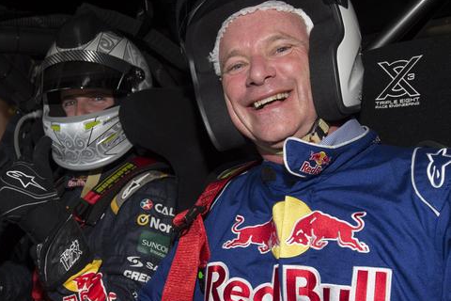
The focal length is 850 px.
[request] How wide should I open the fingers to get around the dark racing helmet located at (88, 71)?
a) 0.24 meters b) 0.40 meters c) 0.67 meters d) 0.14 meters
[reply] a
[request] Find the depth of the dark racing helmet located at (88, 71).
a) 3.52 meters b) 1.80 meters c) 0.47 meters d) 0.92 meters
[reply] b
